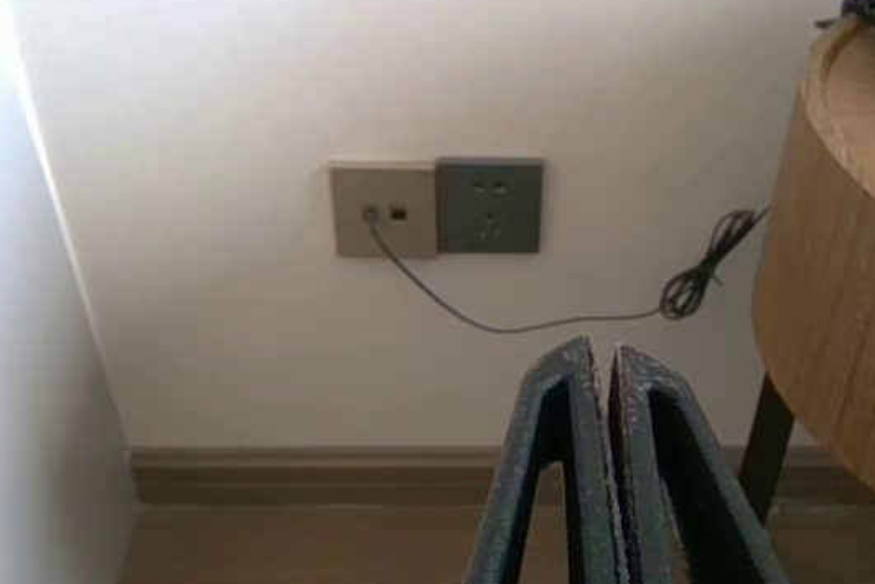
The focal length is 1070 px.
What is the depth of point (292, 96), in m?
0.850
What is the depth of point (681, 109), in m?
0.864
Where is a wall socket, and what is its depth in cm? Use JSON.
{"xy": [386, 188], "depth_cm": 90.7}
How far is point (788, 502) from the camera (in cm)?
115.6
